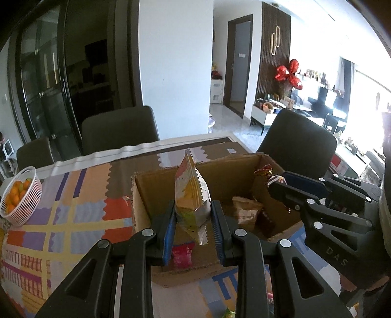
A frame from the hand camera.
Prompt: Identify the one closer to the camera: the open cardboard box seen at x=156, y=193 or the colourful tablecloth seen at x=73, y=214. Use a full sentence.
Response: Of the colourful tablecloth seen at x=73, y=214 and the open cardboard box seen at x=156, y=193, the one nearer the lens is the open cardboard box.

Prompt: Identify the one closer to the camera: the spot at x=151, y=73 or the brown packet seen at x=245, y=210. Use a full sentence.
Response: Of the brown packet seen at x=245, y=210 and the spot at x=151, y=73, the one nearer the lens is the brown packet seen at x=245, y=210.

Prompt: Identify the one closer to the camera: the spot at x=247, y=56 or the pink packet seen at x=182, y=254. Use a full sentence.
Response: Of the pink packet seen at x=182, y=254 and the spot at x=247, y=56, the one nearer the lens is the pink packet seen at x=182, y=254.

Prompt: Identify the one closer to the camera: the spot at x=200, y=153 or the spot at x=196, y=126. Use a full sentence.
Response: Of the spot at x=196, y=126 and the spot at x=200, y=153, the one nearer the lens is the spot at x=200, y=153.

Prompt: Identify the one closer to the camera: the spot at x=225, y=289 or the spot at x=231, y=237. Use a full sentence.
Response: Of the spot at x=231, y=237 and the spot at x=225, y=289, the one nearer the lens is the spot at x=231, y=237.

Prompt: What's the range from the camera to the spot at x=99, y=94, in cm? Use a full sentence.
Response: The range from the camera to the spot at x=99, y=94 is 217.9 cm.

